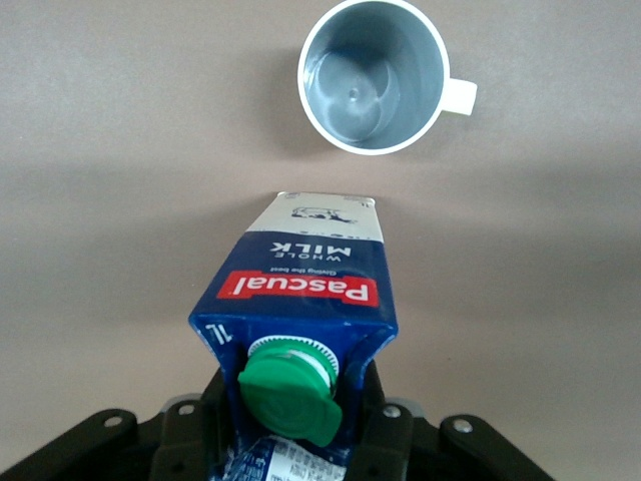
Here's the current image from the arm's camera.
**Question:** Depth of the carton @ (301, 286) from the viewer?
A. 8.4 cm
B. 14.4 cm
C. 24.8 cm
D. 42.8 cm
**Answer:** B. 14.4 cm

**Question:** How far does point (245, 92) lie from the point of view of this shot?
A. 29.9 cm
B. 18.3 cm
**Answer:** A. 29.9 cm

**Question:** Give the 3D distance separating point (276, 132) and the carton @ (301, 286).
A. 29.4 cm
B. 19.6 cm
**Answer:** B. 19.6 cm

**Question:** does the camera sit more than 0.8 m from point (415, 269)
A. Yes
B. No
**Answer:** B. No

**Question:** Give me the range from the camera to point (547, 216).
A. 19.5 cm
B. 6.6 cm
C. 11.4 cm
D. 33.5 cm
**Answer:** D. 33.5 cm

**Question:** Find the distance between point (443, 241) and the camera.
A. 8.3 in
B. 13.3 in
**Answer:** B. 13.3 in

